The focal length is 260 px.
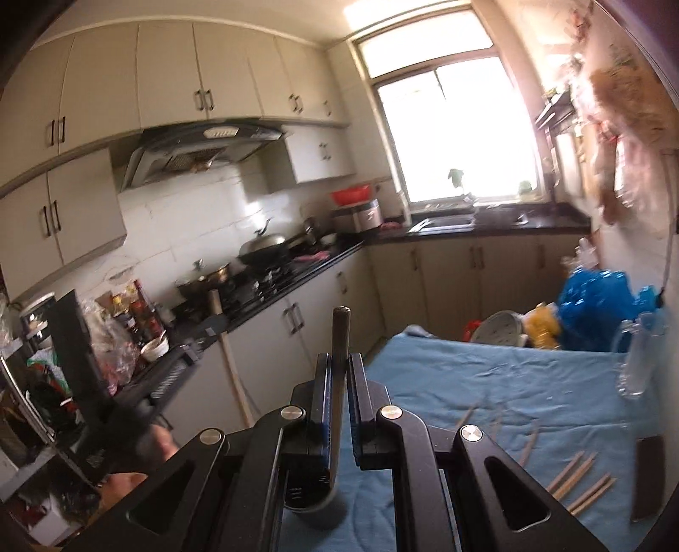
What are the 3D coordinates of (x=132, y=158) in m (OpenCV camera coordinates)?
(-0.773, -0.516, 0.669)

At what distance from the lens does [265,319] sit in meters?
1.089

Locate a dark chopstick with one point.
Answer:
(340, 382)

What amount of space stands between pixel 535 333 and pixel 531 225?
2.460ft

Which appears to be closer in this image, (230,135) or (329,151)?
(230,135)

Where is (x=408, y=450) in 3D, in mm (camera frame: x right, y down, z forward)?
(20, 42, 59)

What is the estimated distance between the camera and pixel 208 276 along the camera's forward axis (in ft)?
3.362

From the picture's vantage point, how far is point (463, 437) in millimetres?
62

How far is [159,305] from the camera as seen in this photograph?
107.6 cm

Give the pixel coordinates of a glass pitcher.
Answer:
[637, 361]

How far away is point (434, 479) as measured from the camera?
0.157ft

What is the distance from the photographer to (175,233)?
3.984 feet

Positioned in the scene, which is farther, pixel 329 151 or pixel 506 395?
pixel 329 151

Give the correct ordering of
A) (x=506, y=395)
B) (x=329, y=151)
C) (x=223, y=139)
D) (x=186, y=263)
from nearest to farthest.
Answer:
(x=506, y=395), (x=223, y=139), (x=186, y=263), (x=329, y=151)

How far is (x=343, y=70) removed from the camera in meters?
1.616

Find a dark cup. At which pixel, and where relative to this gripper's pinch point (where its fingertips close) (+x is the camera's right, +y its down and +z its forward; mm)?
(318, 511), offset (-21, 227, 103)

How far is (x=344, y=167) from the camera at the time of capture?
6.284ft

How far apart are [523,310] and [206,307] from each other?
169.6 centimetres

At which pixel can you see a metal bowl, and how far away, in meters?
[499, 333], 0.791 meters

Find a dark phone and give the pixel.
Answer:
(647, 476)

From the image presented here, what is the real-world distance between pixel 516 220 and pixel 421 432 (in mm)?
1574

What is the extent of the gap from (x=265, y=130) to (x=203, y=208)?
579 mm
